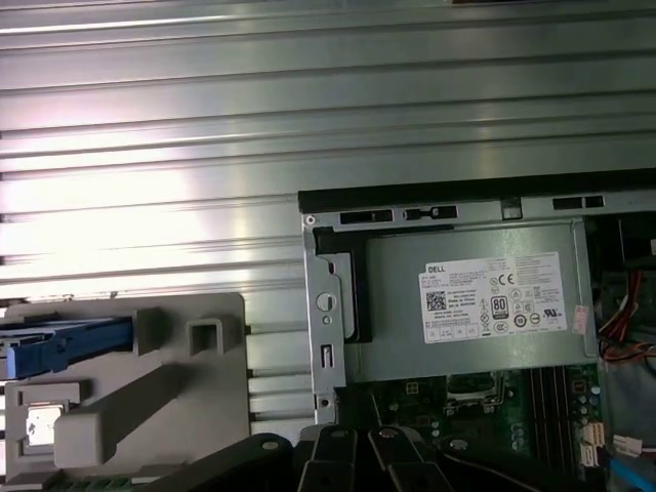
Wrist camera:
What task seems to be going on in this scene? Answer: A robot or hand-held gripper seems to be working on an opened desktop computer, perhaps to assemble it or take it apart.
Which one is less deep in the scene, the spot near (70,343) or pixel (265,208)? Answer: The spot near (70,343) is nearer the lens.
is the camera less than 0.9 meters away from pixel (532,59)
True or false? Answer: True
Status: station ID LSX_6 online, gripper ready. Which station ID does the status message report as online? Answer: LSX_6
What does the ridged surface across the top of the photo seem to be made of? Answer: It seems to be made of bare, silvery metal, likely aluminum.
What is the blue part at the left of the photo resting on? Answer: A grey holder
